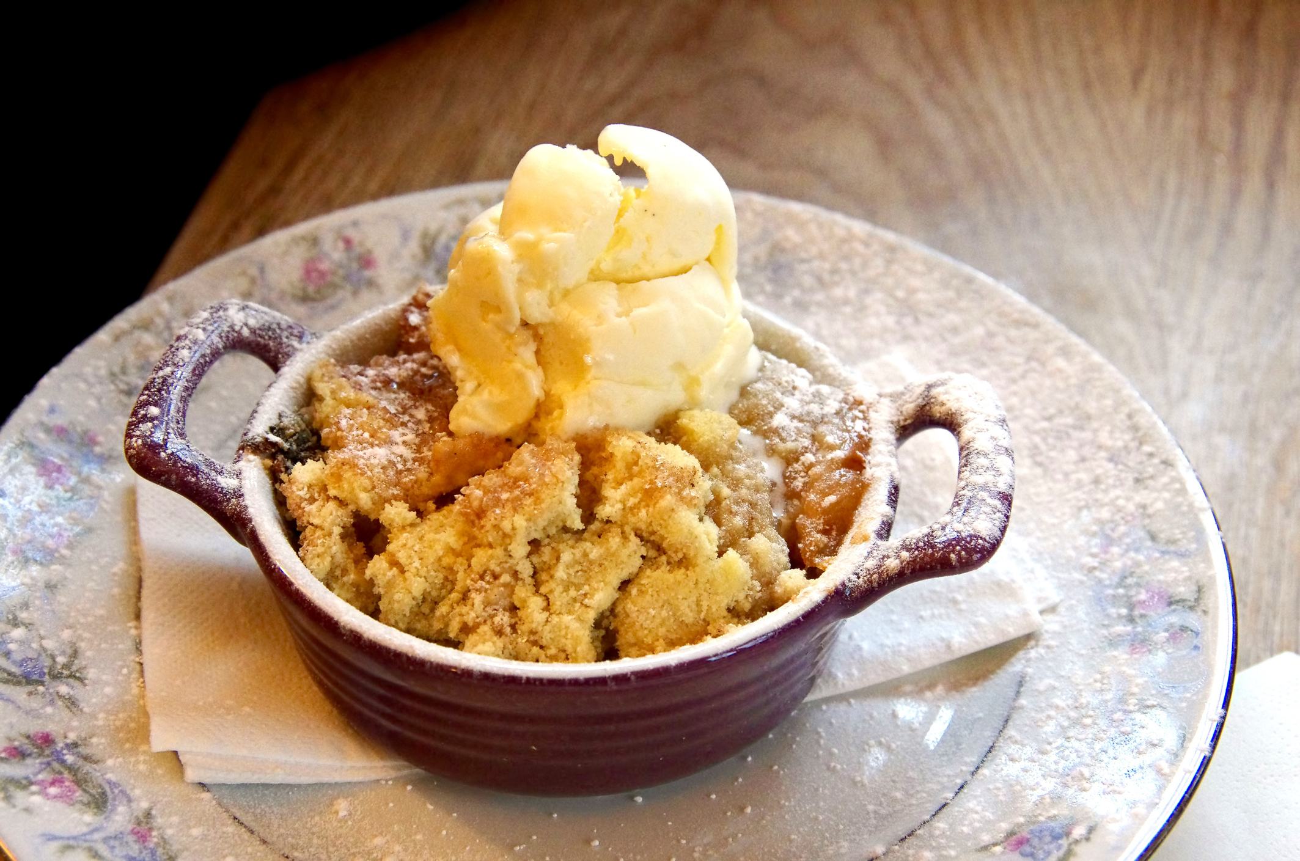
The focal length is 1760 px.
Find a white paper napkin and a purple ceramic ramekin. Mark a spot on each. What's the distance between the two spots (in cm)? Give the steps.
White paper napkin: at (231, 662), depth ≈ 32.1 cm
Purple ceramic ramekin: at (567, 697), depth ≈ 28.0 cm
Gap in the image plane ≈ 6.3 cm
Depth gap = 32.1 - 28.0 = 4.1 cm
Distance = √(gap in the image plane² + depth gap²) = √(6.3² + 4.1²) = 7.5 cm
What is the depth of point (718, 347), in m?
0.322
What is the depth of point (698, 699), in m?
0.291
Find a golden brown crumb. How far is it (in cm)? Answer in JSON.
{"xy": [566, 515], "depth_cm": 29.8}
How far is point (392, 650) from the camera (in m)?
0.282
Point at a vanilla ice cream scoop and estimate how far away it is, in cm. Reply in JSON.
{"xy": [596, 294], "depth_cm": 30.7}
